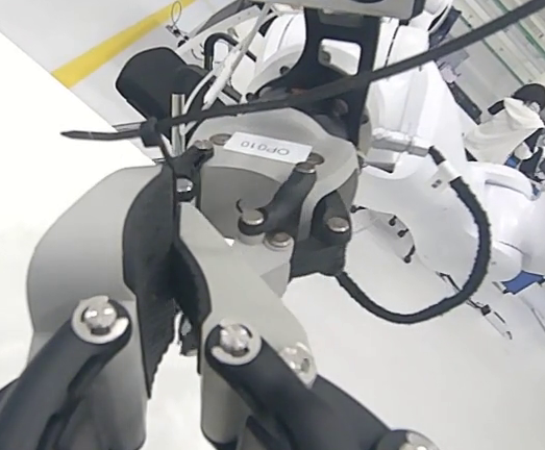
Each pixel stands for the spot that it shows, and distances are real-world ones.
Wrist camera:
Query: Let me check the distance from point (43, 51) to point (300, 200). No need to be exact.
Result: 218 centimetres
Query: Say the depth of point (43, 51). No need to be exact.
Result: 198 centimetres
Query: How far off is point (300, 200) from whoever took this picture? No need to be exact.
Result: 19 centimetres
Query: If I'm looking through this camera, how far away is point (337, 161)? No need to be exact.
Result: 21 centimetres
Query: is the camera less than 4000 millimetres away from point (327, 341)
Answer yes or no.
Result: yes
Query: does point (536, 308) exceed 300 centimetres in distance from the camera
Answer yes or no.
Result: yes
